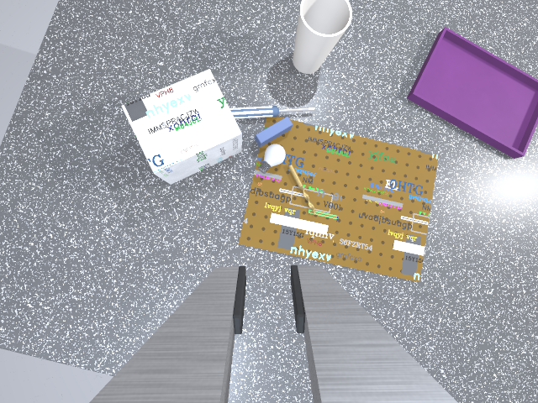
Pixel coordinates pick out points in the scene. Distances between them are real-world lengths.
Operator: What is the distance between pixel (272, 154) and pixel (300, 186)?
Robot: 6.6 cm
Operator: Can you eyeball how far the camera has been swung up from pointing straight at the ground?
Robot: 8 deg
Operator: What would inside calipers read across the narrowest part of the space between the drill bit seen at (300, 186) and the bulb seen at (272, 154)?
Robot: 1.3 cm
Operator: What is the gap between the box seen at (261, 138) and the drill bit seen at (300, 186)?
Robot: 4.6 cm
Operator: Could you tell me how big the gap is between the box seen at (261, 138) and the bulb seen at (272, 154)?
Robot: 0.8 cm
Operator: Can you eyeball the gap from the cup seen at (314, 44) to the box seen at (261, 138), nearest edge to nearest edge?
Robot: 8.3 cm
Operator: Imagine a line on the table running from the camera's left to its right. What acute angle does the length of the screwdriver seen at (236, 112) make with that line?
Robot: 5 deg
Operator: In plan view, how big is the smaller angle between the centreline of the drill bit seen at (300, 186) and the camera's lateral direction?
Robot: 63 deg
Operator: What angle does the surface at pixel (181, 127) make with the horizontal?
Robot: 0 deg
